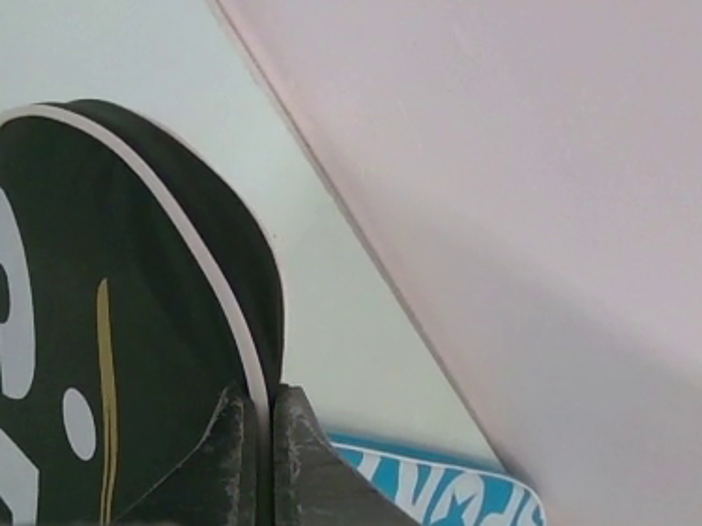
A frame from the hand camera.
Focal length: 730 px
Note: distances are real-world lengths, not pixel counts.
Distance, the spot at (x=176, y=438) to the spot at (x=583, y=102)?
10.7 in.
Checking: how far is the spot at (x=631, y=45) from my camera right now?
12.5 in.
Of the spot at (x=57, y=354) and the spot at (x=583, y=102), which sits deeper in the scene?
The spot at (x=583, y=102).
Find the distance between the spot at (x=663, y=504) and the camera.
27.7 in.
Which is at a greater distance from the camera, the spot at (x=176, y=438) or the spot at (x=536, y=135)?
The spot at (x=536, y=135).
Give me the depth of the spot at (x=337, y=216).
21.0 in.
